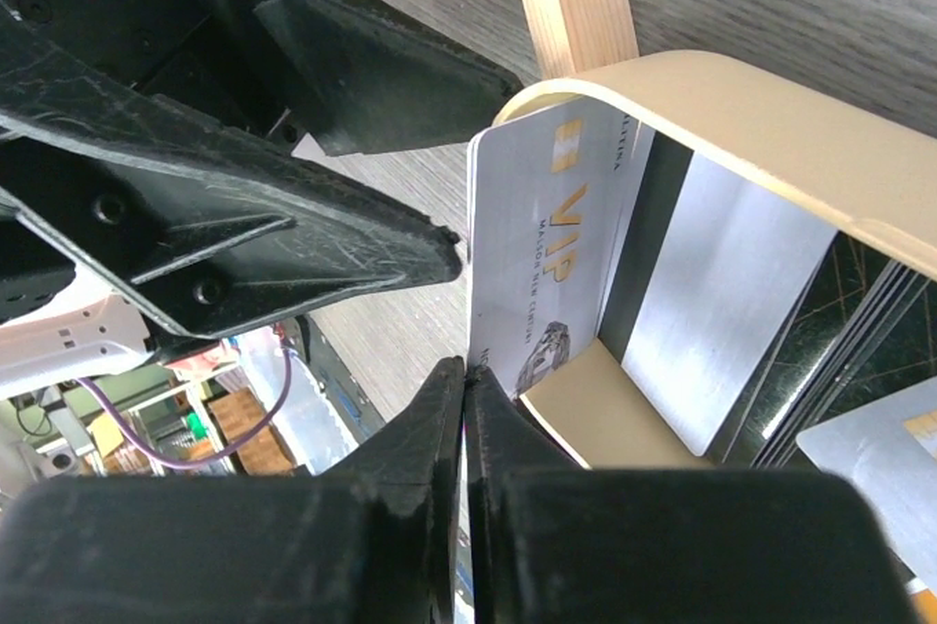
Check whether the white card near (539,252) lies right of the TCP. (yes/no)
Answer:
Yes
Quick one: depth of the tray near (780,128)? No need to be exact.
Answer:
Roughly 98 mm
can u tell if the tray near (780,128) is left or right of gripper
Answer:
Right
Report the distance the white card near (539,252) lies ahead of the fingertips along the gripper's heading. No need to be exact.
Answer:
Roughly 16 mm
